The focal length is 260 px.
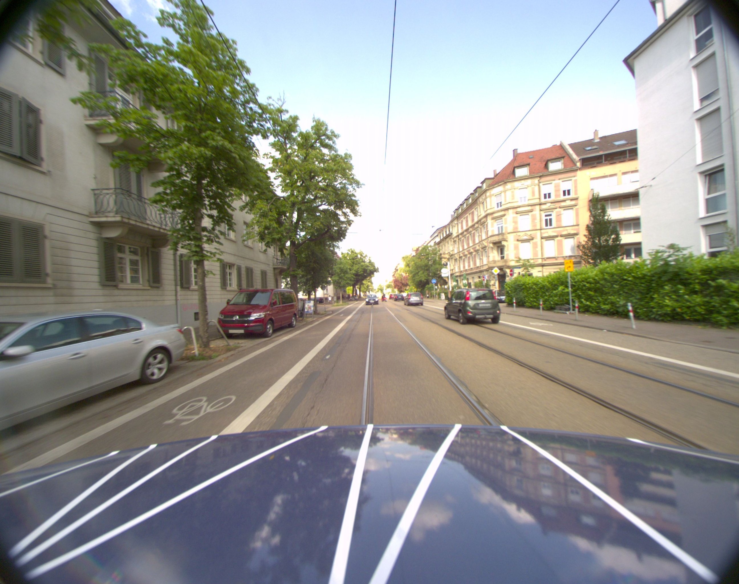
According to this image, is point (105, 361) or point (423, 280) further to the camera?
point (423, 280)

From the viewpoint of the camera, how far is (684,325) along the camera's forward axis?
29.7ft

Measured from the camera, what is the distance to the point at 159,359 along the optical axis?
522cm

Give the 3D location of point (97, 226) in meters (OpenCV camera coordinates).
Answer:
(-9.32, -2.31, 8.84)

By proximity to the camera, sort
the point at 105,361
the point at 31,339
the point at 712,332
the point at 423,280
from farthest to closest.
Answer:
the point at 423,280 > the point at 712,332 > the point at 105,361 > the point at 31,339

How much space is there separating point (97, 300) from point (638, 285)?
20228 mm

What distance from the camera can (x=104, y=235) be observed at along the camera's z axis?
29.6 feet

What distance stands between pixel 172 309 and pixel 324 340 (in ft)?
25.7

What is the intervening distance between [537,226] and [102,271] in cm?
3939

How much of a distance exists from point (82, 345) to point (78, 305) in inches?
263

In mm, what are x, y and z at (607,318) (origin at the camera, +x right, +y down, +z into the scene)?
(10962, 1084, 12001)

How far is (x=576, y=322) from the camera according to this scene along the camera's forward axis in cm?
1189

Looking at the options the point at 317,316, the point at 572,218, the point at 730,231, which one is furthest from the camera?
the point at 572,218

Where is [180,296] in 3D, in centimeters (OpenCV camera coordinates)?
(-929, 10, 1264)

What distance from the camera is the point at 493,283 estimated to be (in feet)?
119

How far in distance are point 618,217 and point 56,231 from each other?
4332cm

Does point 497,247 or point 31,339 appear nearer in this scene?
point 31,339

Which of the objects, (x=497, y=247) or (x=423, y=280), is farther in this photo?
(x=423, y=280)

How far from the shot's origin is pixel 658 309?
383 inches

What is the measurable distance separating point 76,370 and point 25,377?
1.75 ft

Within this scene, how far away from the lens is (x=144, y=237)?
10661mm

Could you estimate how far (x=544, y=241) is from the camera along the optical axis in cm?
3273

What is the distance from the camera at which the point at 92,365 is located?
3.88m
